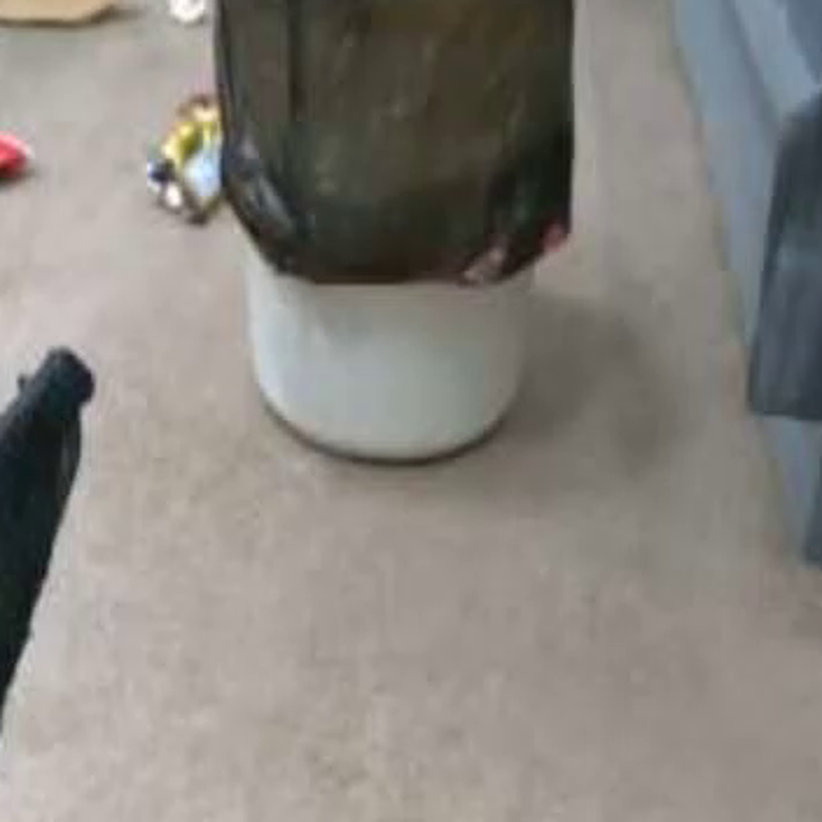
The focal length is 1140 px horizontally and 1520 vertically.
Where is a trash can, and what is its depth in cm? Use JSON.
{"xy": [393, 38], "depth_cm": 66.6}
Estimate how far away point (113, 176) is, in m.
1.110
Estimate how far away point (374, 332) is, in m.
0.749
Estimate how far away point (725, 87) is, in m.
1.120
